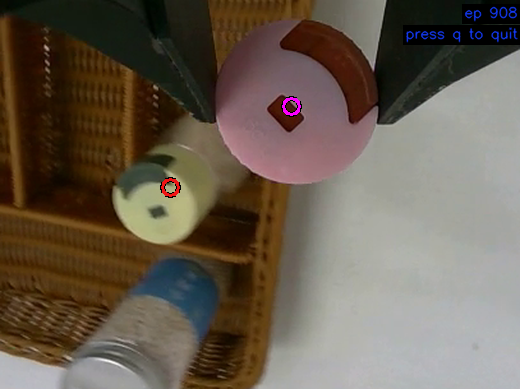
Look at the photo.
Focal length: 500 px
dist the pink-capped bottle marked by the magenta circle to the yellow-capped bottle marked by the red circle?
Straight line: 0.142 m.
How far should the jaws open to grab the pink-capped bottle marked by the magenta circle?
0.044 m wide.
